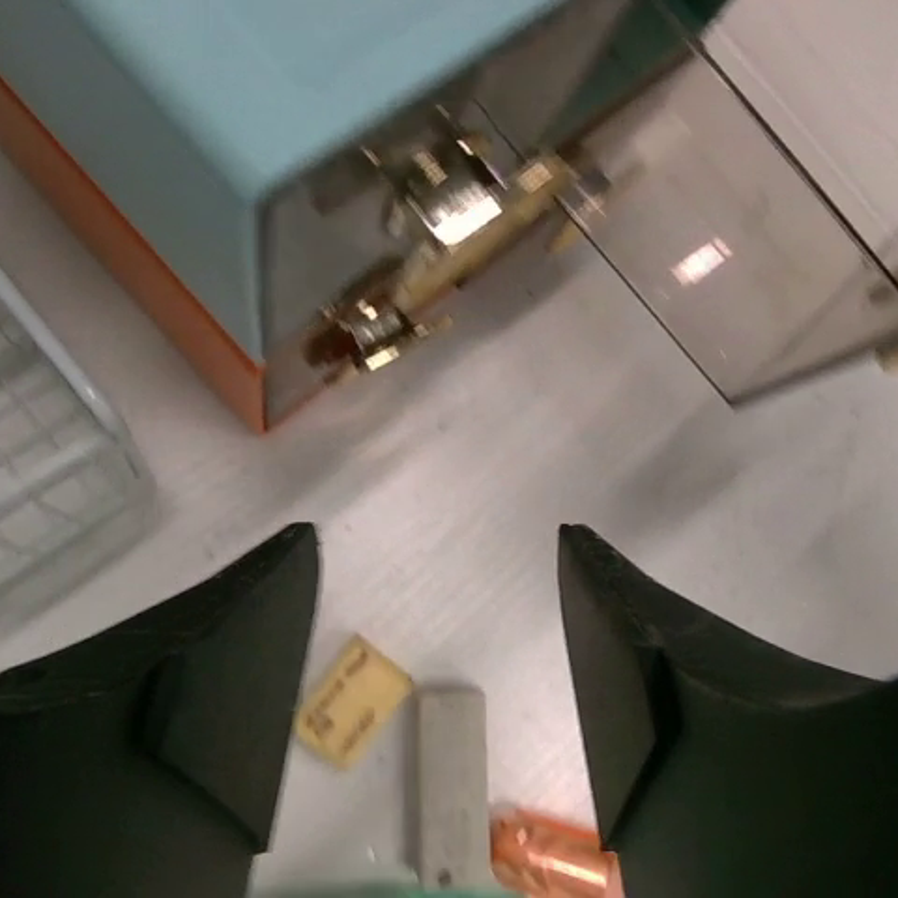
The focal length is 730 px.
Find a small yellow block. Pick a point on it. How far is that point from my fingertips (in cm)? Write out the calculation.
Where the fingertips would meet: at (433, 539), depth ≈ 14.9 cm
Small yellow block: at (363, 691), depth ≈ 21.1 cm
Ahead = object depth − fingertip depth = 21.1 − 14.9 = 6.2 cm
Right of the fingertips ≈ -2.2 cm
Down from the fingertips ≈ 5.1 cm
Distance = √(ahead² + right² + down²) = √(6.2² + (-2.2)² + 5.1²) = 8.3 cm
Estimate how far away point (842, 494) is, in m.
0.279
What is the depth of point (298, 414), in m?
0.234
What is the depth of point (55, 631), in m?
0.206
